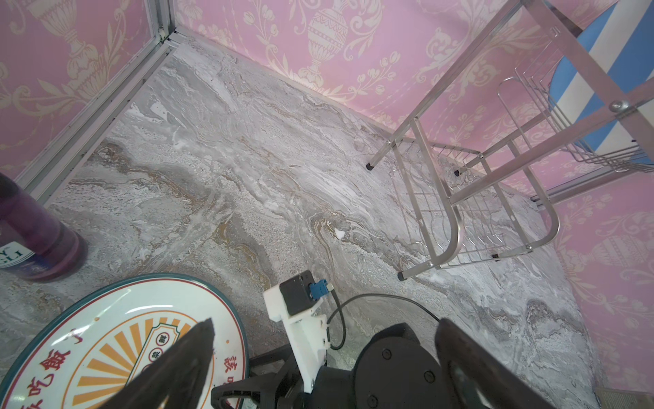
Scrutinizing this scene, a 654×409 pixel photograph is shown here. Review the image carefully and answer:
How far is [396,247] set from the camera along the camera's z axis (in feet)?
1.499

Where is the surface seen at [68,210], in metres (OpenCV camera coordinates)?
(-0.308, 0.012, 0.275)

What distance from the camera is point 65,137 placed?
1.105 feet

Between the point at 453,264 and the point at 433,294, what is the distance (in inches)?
3.92

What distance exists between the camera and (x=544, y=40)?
446 mm

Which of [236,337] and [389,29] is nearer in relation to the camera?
[236,337]

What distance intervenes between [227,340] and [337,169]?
13.09 inches

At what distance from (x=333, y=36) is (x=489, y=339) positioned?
0.656 metres

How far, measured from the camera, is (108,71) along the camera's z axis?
40.3 centimetres

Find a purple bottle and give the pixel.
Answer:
[38, 240]

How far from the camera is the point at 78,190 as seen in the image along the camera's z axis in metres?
0.288

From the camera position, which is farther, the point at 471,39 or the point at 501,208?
the point at 501,208

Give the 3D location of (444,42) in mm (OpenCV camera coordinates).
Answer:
(246, -302, 469)

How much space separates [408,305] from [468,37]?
50.2 centimetres

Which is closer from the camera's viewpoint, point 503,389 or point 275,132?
point 503,389

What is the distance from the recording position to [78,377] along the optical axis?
21.9cm

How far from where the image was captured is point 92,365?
0.227 m

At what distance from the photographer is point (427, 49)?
1.587 feet
